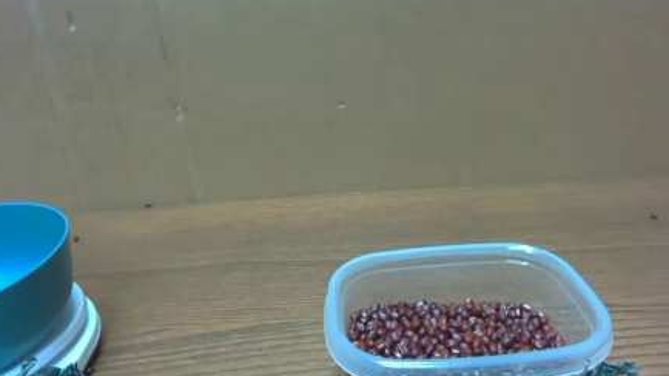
Not the pixel distance, the real one: how far is point (167, 100) from point (299, 91)?
Answer:
Roughly 15.5 centimeters.
What's the depth to point (299, 91)?
Answer:
Roughly 58.4 centimeters.
Judging from the image, how far is point (501, 96) from point (275, 137)?
Answer:
Roughly 27.0 centimeters.
